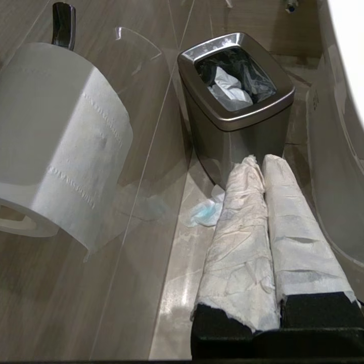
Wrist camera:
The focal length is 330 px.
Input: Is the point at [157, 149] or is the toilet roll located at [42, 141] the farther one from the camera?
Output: The point at [157, 149]
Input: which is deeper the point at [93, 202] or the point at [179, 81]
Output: The point at [179, 81]
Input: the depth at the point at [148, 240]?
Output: About 64.9 cm
